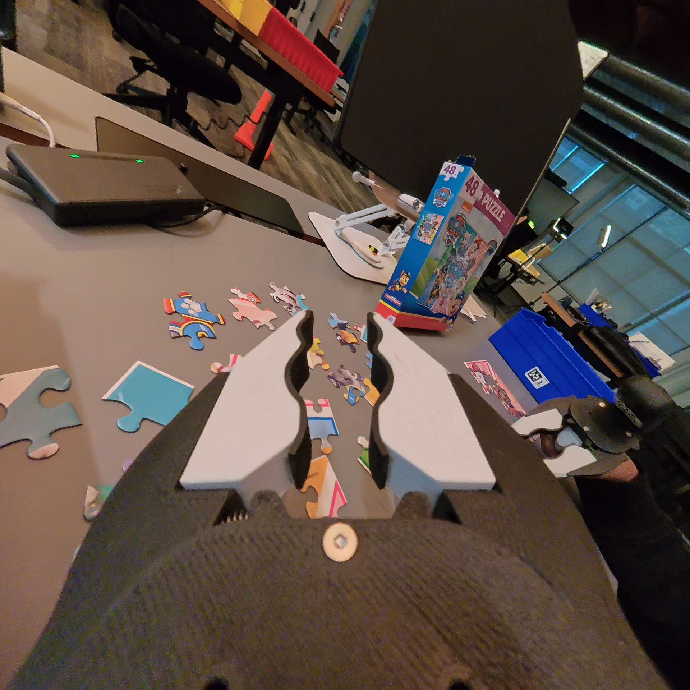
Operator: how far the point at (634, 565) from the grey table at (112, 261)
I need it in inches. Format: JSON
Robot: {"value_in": 26.9}
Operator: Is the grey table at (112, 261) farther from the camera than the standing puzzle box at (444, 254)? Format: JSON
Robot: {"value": false}
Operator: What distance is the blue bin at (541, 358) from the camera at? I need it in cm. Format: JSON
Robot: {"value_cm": 62.9}
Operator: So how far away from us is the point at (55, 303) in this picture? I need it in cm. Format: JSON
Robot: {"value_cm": 18.2}
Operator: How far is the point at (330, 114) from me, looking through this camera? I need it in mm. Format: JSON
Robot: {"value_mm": 4961}
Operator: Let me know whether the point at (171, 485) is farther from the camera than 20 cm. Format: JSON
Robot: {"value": false}
